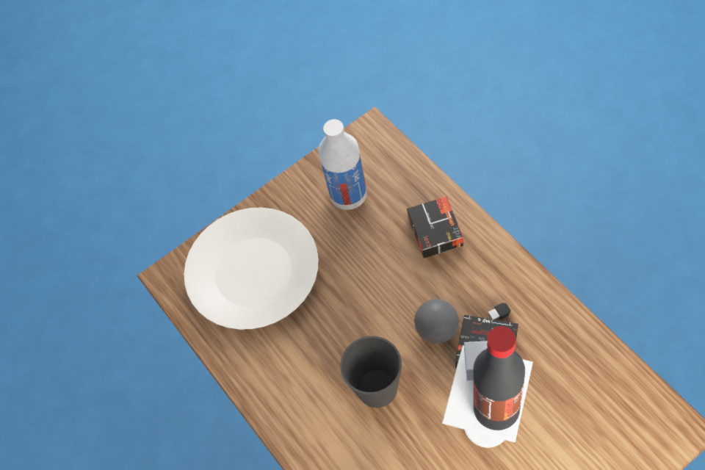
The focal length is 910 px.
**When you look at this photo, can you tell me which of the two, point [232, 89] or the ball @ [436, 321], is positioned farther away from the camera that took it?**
point [232, 89]

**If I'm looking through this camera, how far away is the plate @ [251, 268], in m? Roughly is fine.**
1.5

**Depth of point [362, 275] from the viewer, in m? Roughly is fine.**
1.5

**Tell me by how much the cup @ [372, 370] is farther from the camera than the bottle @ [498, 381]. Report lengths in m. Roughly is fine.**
0.3

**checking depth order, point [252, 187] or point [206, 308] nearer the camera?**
point [206, 308]

